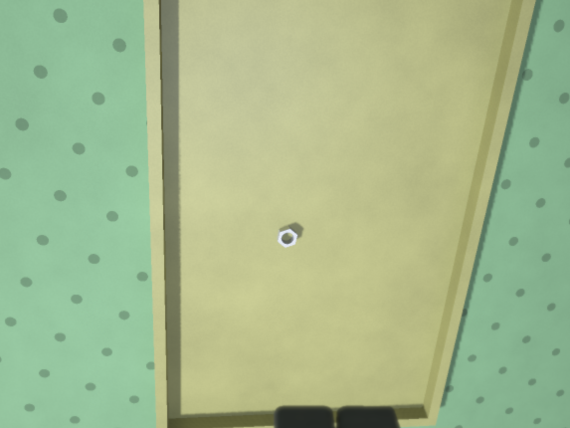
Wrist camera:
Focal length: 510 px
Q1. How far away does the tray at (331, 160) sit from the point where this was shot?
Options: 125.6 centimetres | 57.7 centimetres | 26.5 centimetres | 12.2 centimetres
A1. 26.5 centimetres

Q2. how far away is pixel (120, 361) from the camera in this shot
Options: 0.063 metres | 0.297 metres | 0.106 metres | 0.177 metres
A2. 0.297 metres

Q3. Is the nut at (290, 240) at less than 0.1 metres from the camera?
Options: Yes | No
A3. No

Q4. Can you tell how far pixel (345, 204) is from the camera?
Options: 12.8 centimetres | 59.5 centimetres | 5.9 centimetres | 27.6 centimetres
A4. 27.6 centimetres

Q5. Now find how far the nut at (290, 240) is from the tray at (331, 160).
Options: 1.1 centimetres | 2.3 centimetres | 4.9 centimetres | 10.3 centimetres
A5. 4.9 centimetres

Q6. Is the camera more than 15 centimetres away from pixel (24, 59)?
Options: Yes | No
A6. Yes

